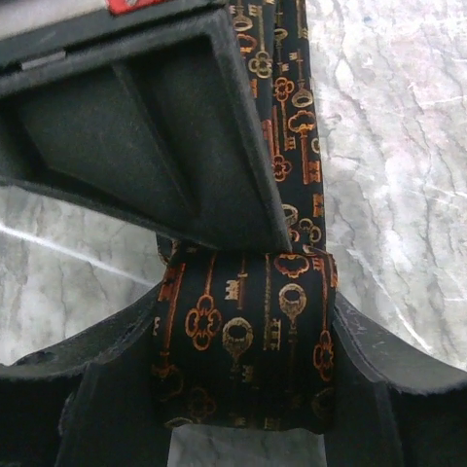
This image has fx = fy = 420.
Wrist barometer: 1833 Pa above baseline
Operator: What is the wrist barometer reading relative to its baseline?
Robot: The wrist barometer reads 1833 Pa above baseline.
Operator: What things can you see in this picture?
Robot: I can see black fabric printed with keys, a hollow black object with a bit of red on it, dark gripper fingers and a grey marbled surface.
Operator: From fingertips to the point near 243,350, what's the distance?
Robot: 4.9 cm
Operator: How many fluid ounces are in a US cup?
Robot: 8 fluid ounces
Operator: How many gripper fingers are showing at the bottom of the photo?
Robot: Two fingers
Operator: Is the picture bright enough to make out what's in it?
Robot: Yes, the lighting is good enough to see things clearly, though the picture is a little soft.
